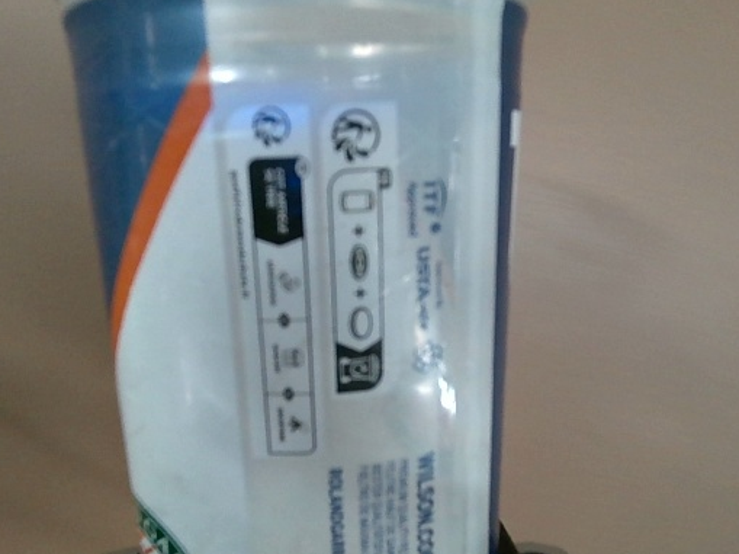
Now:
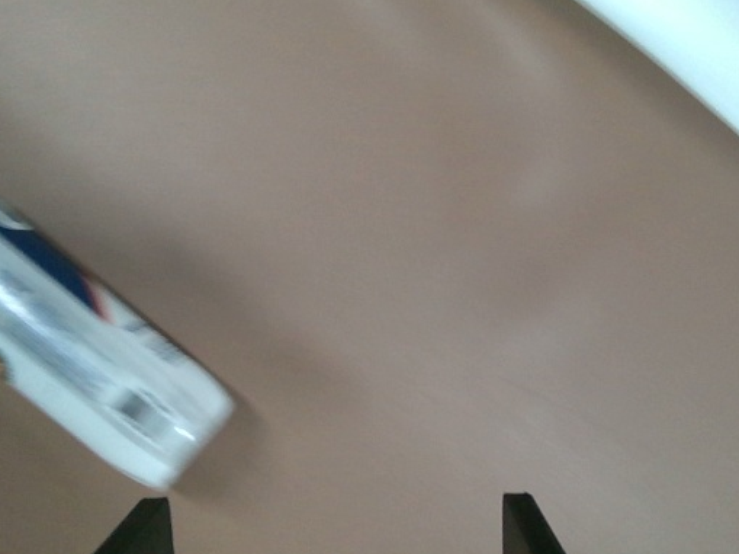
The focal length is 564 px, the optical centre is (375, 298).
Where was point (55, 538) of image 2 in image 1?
out of view
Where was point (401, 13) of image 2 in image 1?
out of view
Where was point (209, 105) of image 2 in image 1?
out of view
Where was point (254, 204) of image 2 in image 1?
out of view
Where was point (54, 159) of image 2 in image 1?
out of view
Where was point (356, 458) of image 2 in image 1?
out of view
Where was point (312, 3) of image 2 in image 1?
out of view
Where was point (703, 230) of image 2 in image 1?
out of view
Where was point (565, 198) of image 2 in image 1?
out of view
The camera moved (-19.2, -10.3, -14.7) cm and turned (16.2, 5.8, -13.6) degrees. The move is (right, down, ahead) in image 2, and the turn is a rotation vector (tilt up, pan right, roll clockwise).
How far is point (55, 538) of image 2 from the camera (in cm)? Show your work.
In image 1: out of view, so can't triangulate
Estimated depth ~ 36.5 cm
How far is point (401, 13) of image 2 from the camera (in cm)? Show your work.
In image 1: out of view, so can't triangulate
Estimated depth ~ 39.3 cm
